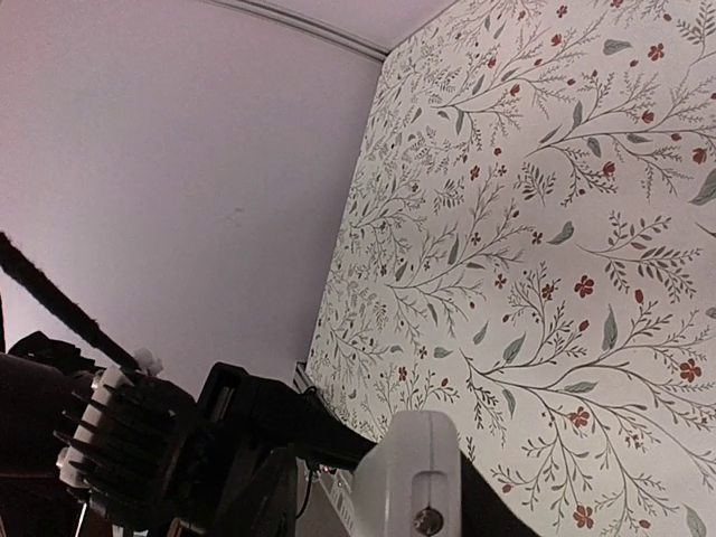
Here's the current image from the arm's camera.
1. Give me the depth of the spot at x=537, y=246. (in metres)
approx. 0.303 meters
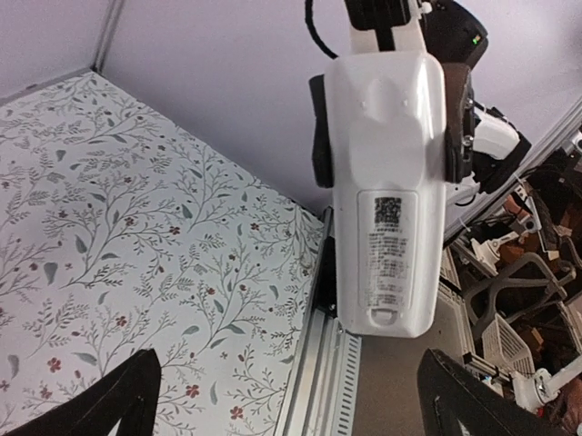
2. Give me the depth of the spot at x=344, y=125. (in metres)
approx. 0.116 meters
